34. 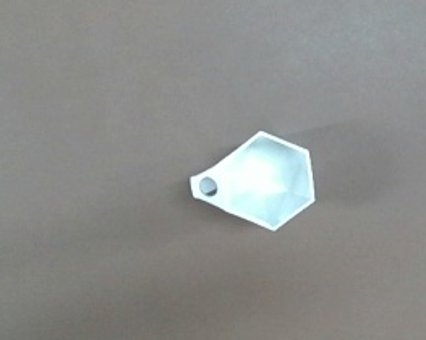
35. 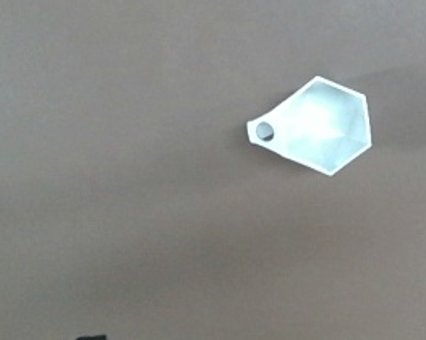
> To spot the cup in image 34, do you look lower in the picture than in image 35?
Yes.
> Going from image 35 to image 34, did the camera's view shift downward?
No.
